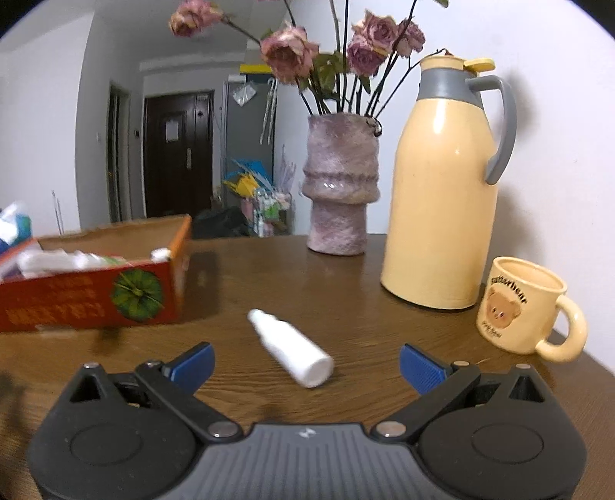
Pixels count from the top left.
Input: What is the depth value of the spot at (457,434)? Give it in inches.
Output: roughly 2.0 inches
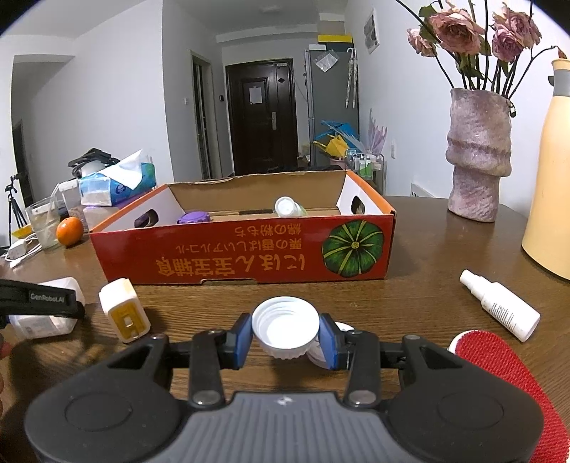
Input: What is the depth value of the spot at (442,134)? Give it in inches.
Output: roughly 35.8 inches
